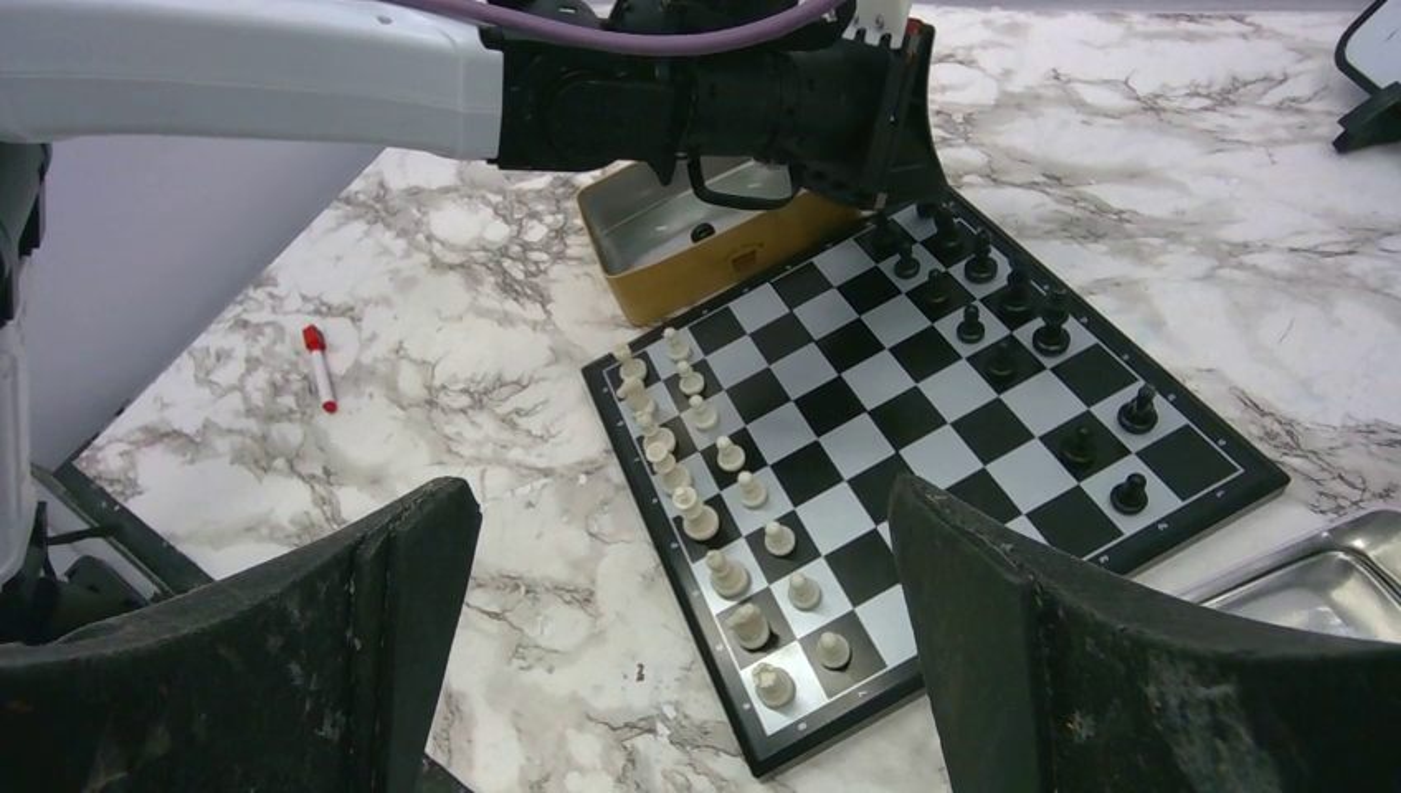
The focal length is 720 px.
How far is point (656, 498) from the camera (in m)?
0.420
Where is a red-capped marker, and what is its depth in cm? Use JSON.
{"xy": [313, 339], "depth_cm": 61.2}
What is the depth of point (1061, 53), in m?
0.560
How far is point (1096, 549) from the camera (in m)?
0.335
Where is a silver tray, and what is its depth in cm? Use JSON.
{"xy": [1320, 587], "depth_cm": 31.0}
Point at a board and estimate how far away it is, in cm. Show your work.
Pixel: (853, 395)
Opposite edges: (668, 576), (1117, 332)
Size in the image = sqrt((1117 - 668)**2 + (576 - 332)**2) = 511 px
True size ~ 28.1 cm
Distance = focal length * true size / size in the image = 720 * 28.1 / 511 = 39.6 cm
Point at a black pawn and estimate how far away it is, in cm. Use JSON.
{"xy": [1130, 491], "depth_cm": 33.2}
